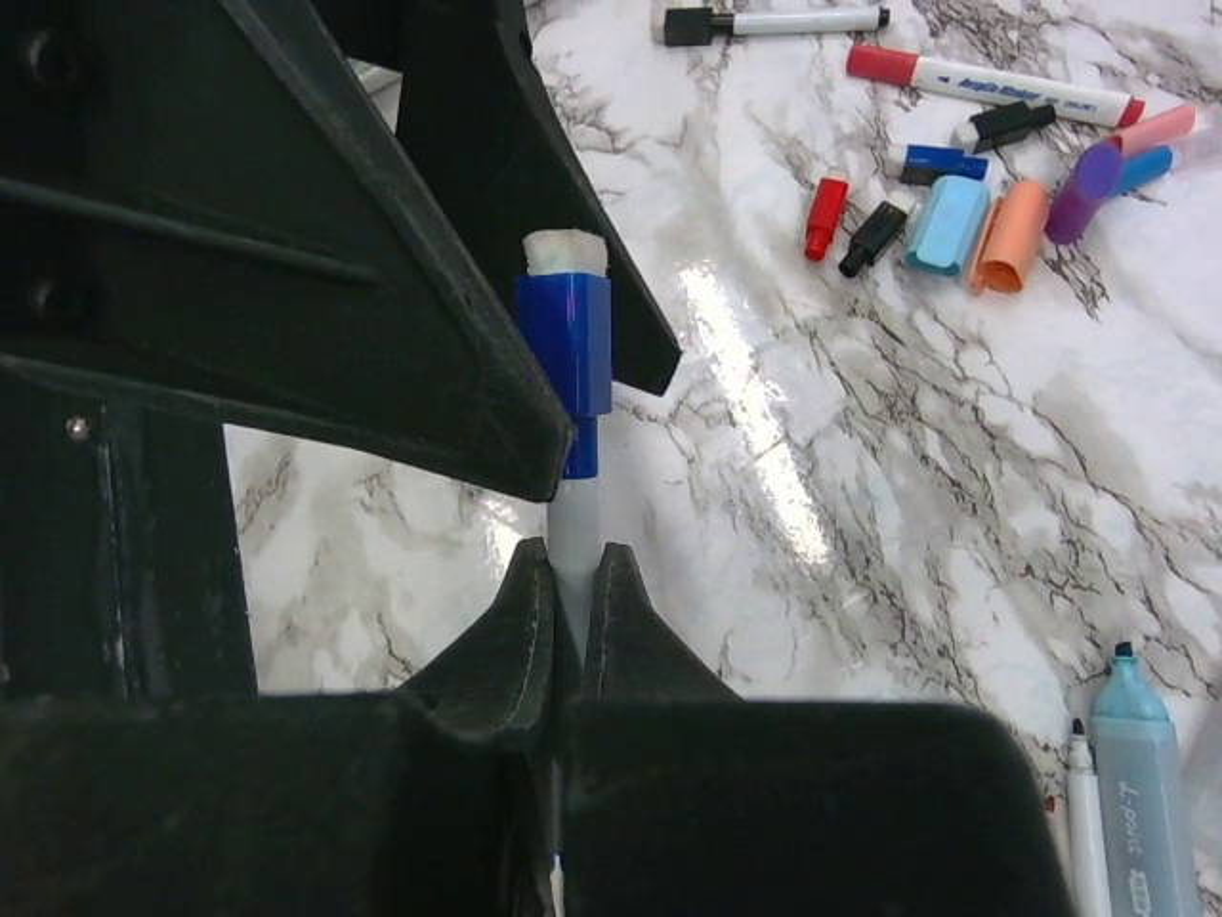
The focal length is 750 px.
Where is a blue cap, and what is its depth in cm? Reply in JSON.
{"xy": [951, 218], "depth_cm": 29.7}
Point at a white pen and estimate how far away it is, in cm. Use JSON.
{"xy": [1089, 854], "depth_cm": 24.0}
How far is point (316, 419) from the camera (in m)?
0.102
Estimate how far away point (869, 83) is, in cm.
34.1
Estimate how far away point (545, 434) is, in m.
0.099
